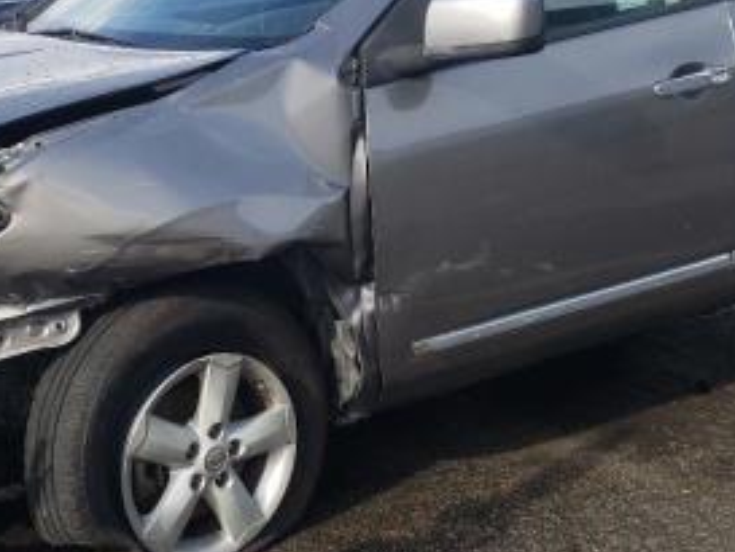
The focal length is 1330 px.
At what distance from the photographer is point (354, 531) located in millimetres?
3541

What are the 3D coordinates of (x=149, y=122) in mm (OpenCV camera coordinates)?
(-494, -347, 3007)

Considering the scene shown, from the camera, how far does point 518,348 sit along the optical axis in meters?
3.66

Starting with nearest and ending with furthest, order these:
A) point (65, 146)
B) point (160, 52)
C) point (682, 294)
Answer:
point (65, 146) → point (160, 52) → point (682, 294)

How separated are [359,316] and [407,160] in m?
0.41

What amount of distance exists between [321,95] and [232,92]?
22 centimetres

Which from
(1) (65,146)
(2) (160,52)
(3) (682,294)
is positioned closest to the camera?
(1) (65,146)

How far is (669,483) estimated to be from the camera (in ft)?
12.6

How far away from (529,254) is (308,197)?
71 cm

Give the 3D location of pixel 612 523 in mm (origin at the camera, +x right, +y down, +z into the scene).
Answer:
(658, 666, 3593)

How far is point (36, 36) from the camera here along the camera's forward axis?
3.89 meters

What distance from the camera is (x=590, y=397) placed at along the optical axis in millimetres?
4543

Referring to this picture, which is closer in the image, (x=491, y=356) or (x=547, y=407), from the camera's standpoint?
(x=491, y=356)

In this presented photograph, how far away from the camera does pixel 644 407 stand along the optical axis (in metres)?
4.45

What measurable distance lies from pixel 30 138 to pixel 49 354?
490 millimetres

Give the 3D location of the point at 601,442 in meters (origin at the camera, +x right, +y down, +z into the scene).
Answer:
(0.73, 0.52, 4.16)

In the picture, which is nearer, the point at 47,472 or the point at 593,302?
the point at 47,472

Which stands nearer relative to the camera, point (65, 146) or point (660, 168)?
point (65, 146)

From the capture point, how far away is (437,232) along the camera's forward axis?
11.1 ft

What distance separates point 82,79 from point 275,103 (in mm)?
463

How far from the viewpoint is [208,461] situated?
3.18 m

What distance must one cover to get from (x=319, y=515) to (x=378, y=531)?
194mm

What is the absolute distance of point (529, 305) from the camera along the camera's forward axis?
364cm
